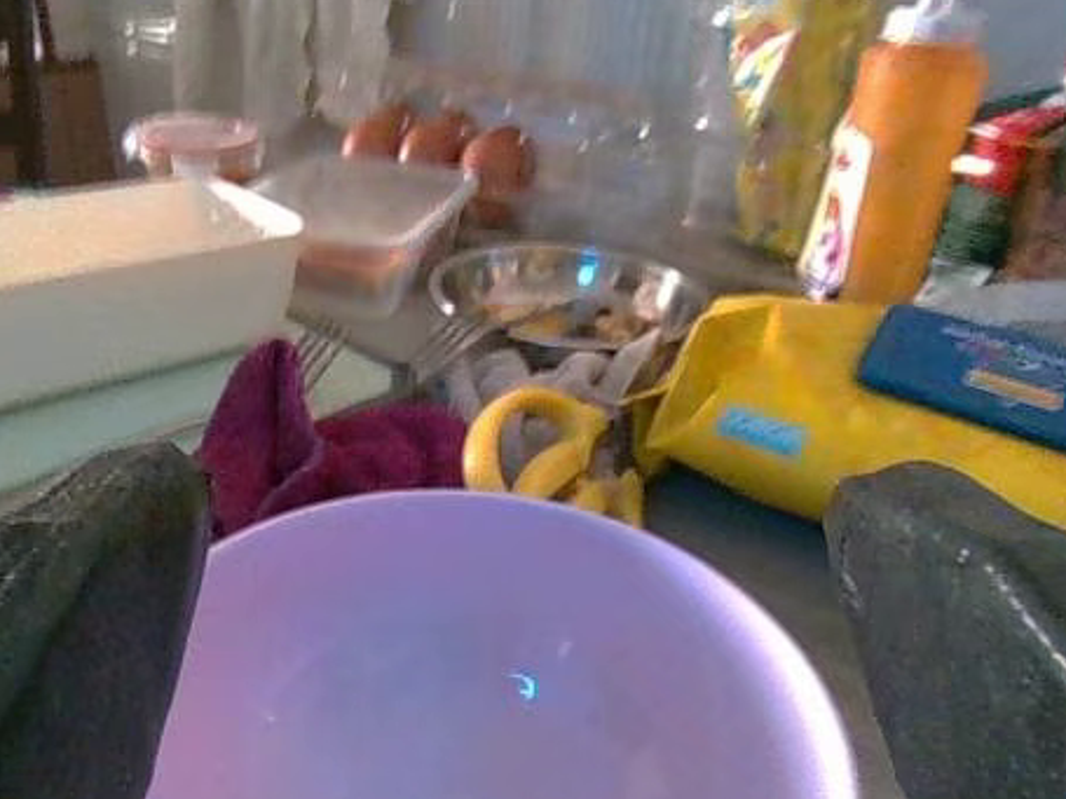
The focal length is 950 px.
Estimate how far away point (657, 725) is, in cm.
21.6
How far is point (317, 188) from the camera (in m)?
0.59
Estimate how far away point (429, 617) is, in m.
0.24
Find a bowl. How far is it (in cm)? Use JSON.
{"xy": [607, 296], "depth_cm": 50.3}
